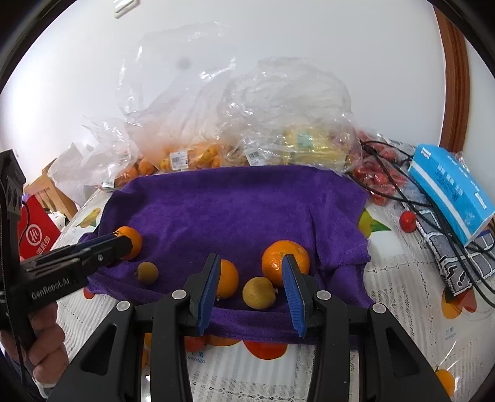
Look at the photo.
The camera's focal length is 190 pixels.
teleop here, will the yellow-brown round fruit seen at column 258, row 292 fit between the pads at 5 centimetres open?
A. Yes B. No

A

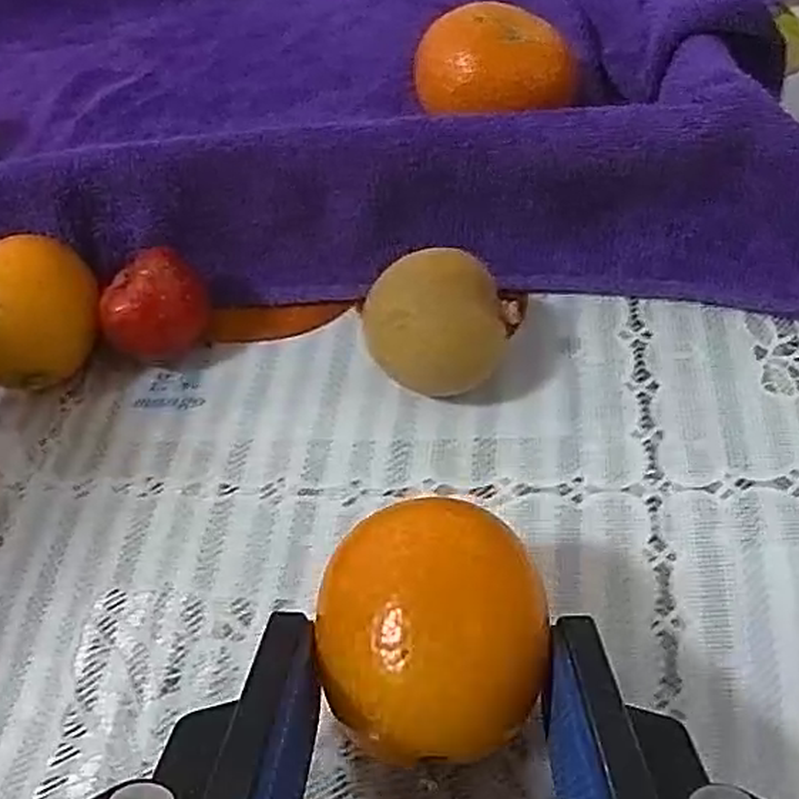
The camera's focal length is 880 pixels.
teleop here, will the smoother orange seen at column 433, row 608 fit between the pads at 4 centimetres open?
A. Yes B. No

A

